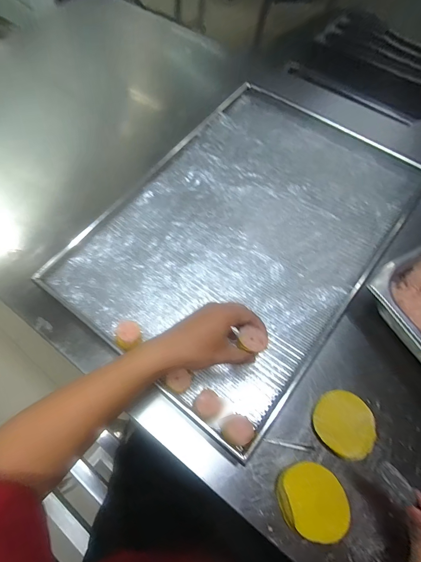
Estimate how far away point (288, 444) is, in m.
0.40
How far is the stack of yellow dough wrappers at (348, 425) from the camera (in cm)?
40.7
